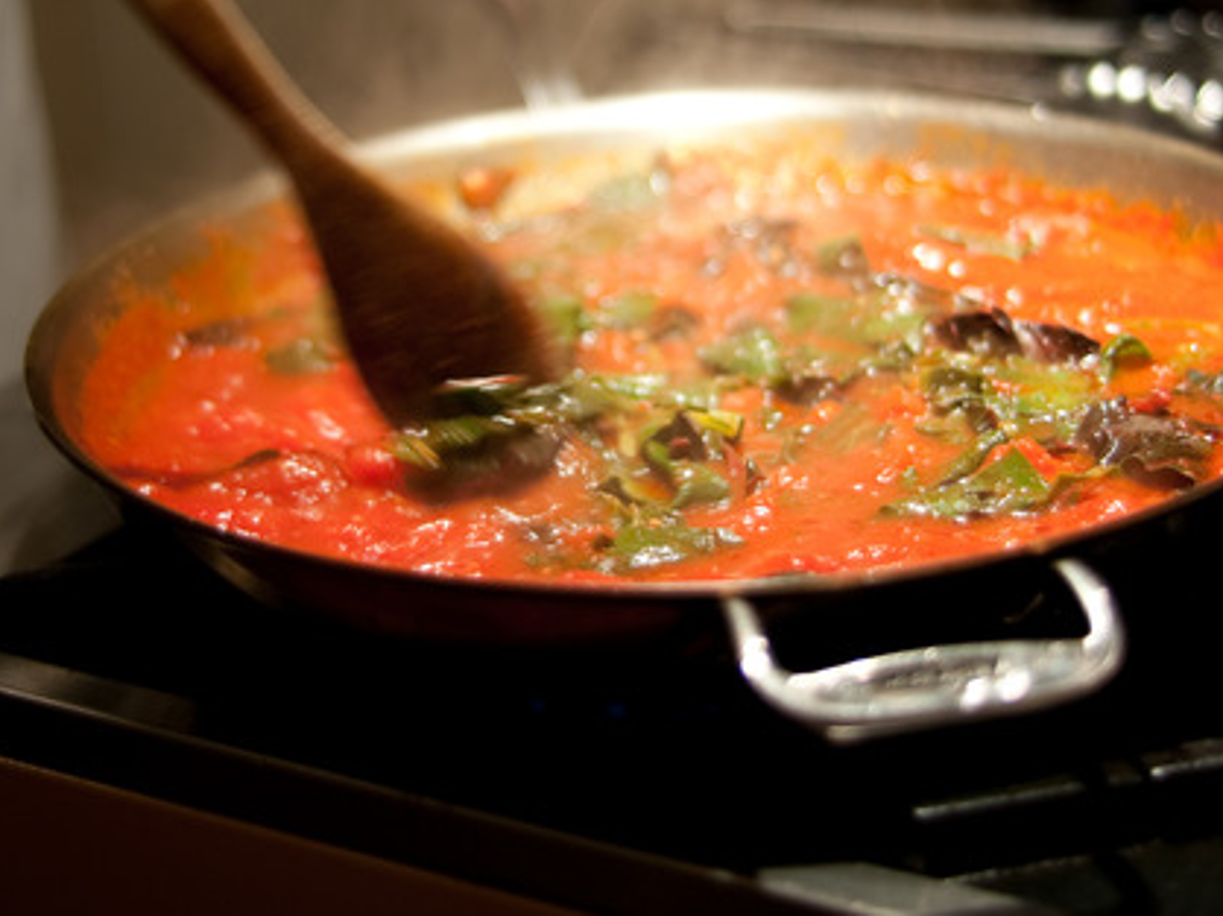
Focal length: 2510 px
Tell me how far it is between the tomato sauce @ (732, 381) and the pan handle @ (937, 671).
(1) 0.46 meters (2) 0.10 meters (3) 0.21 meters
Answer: (3)
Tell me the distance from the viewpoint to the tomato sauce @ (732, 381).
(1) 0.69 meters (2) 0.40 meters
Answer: (1)
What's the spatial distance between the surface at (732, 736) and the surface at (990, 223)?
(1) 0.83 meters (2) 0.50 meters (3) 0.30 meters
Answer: (3)
